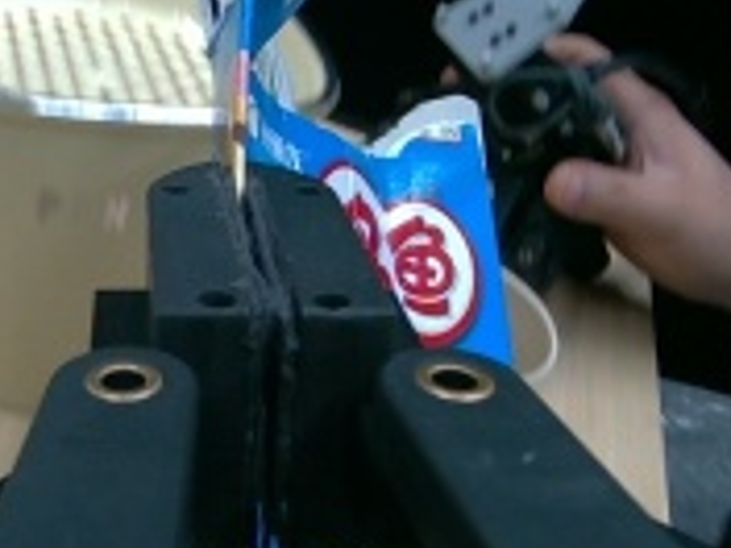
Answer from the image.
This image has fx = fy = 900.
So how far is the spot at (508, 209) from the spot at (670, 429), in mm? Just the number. 1179
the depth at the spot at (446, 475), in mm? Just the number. 69
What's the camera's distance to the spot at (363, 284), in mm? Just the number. 92
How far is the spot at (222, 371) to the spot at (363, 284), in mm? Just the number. 17
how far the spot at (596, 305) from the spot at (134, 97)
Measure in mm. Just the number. 279
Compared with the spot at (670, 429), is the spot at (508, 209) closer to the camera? yep
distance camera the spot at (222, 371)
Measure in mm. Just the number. 86
